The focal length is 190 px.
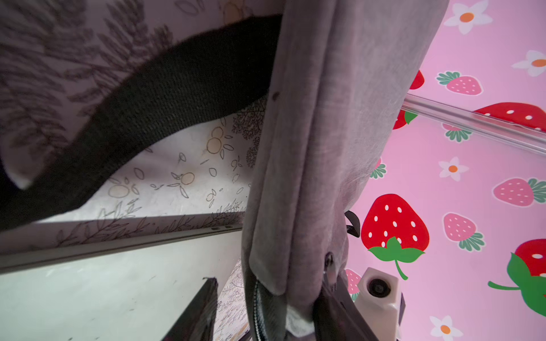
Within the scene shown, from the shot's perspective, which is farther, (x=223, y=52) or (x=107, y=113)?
(x=223, y=52)

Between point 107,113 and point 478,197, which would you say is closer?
point 107,113

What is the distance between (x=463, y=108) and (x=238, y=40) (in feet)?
2.33

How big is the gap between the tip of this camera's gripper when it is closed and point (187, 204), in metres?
0.06

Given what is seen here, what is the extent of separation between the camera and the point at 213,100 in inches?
3.76

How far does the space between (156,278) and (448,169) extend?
728 millimetres

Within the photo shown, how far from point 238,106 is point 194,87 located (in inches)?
1.13

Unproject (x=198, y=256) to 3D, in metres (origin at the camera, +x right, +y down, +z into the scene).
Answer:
(-0.054, 0.059, 0.150)

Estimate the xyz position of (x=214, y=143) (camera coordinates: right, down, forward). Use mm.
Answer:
(-30, -18, 110)

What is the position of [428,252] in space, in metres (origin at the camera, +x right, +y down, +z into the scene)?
(0.454, 0.197, 0.531)

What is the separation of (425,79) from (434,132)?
0.16m

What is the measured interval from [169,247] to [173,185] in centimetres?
4.3

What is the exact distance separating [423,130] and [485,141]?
139 mm

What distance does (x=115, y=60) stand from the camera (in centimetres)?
6.2

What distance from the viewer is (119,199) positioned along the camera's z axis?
0.278 ft

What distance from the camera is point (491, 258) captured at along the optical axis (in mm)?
475

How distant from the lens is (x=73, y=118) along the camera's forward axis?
0.06 m

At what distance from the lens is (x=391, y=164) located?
60.7 cm

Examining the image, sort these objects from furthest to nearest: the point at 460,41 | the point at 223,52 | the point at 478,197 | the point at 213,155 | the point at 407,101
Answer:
the point at 407,101 > the point at 478,197 > the point at 460,41 > the point at 213,155 > the point at 223,52

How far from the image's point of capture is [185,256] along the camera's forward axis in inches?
5.46

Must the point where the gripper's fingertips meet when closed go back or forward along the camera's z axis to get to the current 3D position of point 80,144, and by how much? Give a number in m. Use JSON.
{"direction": "back", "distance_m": 0.029}

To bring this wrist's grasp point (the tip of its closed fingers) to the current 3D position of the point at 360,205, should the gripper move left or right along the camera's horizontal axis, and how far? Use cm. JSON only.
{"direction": "right", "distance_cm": 30.9}

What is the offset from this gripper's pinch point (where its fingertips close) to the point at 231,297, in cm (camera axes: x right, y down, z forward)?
(-4.7, 10.1, 16.1)

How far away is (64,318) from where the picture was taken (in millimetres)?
91

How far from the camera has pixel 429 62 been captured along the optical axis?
0.45 meters

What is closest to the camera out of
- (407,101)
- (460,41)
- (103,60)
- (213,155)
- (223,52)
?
(103,60)

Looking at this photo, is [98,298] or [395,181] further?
[395,181]
